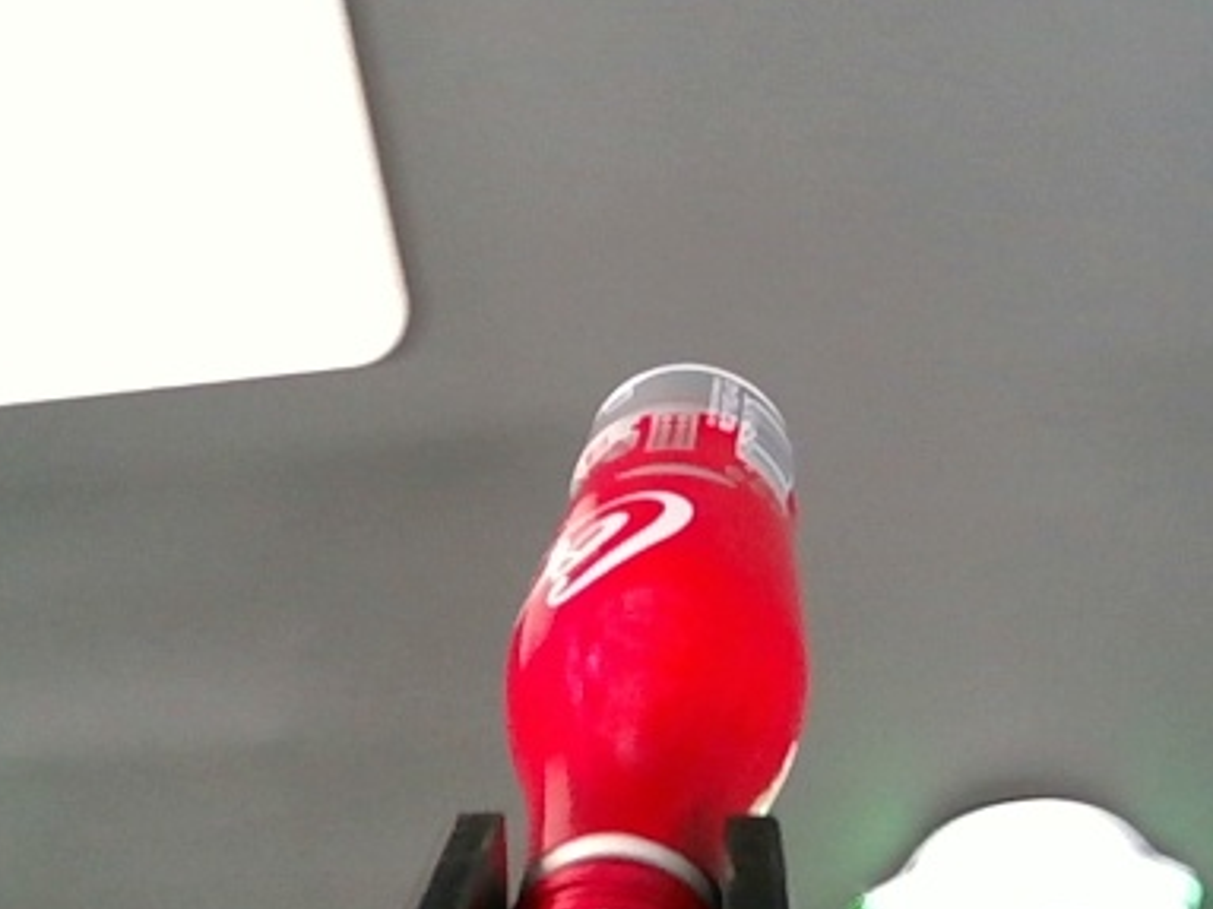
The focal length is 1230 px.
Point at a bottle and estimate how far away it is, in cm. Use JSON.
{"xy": [660, 622], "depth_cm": 16.5}
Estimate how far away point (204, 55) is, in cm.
56.4
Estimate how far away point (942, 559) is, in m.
0.641
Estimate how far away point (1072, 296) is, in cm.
58.7
